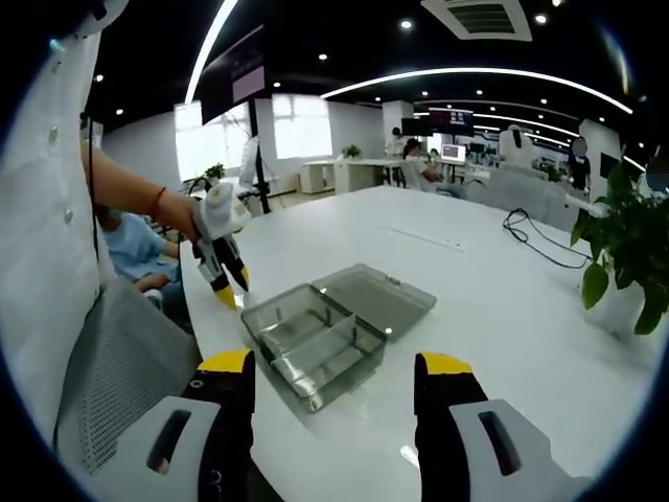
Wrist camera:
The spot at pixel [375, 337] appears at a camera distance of 24.2 cm.
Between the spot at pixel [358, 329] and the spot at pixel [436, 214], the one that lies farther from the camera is the spot at pixel [436, 214].
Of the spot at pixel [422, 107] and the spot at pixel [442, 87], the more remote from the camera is the spot at pixel [422, 107].
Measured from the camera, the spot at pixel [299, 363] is 22.6 cm away.
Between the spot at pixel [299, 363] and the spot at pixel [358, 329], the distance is 8.4 cm.
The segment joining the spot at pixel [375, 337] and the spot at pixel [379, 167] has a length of 453.0 cm.
